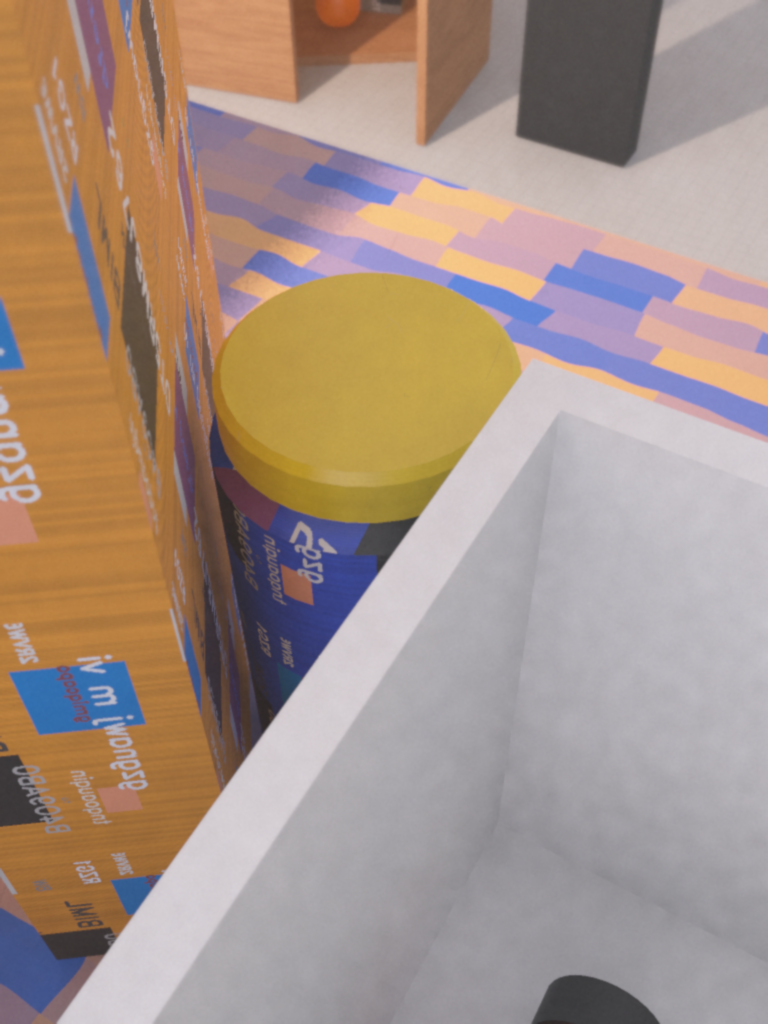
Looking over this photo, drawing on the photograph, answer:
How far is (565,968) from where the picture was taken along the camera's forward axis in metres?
0.30

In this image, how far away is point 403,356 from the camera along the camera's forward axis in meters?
0.24

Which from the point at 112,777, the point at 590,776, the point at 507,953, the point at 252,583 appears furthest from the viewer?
the point at 507,953

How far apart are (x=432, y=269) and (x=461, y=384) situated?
0.27m

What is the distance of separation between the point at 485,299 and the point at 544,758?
24.9 centimetres

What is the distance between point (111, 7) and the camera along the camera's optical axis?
183 millimetres

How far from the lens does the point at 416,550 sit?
17.9 cm

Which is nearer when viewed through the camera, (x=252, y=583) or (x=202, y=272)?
(x=252, y=583)

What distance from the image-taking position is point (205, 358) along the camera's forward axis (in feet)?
1.00

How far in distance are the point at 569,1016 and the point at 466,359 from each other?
0.488ft

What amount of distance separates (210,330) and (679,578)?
0.17 meters

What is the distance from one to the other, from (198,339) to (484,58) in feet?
5.56

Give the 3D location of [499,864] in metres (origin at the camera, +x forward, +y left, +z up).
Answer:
(0.319, -0.032, -0.099)

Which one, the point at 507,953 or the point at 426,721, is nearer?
the point at 426,721

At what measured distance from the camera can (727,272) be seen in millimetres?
493

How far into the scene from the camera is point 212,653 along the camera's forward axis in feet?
0.83

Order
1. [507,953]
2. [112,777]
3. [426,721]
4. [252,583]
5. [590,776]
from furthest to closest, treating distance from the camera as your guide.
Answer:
1. [507,953]
2. [590,776]
3. [252,583]
4. [112,777]
5. [426,721]

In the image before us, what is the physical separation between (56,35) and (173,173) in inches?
5.17

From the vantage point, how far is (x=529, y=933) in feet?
1.00

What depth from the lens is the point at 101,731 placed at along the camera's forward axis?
0.715ft

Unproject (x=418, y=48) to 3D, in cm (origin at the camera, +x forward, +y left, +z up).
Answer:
(157.5, -4.8, 64.4)

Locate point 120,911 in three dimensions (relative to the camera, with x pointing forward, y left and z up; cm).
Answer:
(28.5, 6.6, -10.0)

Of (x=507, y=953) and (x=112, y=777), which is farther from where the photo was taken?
(x=507, y=953)
